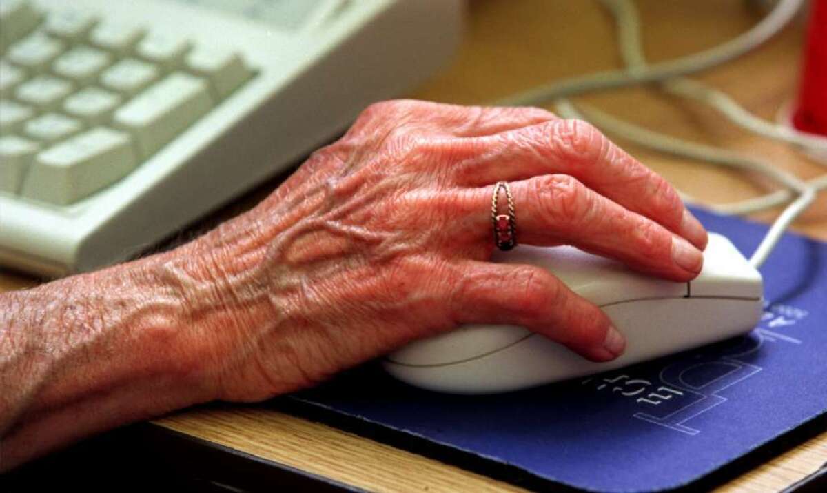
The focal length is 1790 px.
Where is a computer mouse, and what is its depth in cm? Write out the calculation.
Pixel: (608, 289)
Opposite edges: (389, 372), (760, 280)
Span in pixels = √((760 − 389)² + (372 − 280)²) = 382 px
Physical span ≈ 10.3 cm
Distance = focal length × physical span ÷ span in pixels = 1790 × 10.3 ÷ 382 = 48.3 cm
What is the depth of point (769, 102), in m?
0.668
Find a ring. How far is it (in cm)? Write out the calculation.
Pixel: (504, 219)
Opposite edges: (499, 181), (506, 251)
Span in pixels = √((506 − 499)² + (251 − 181)²) = 70 px
Physical span ≈ 1.9 cm
Distance = focal length × physical span ÷ span in pixels = 1790 × 1.9 ÷ 70 = 48.6 cm
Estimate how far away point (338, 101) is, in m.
0.613
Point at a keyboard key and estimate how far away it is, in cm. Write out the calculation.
Pixel: (79, 166)
Opposite edges: (21, 192), (131, 145)
Span in pixels = √((131 − 21)² + (192 − 145)²) = 120 px
Physical span ≈ 3.6 cm
Distance = focal length × physical span ÷ span in pixels = 1790 × 3.6 ÷ 120 = 53.7 cm
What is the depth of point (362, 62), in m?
0.620
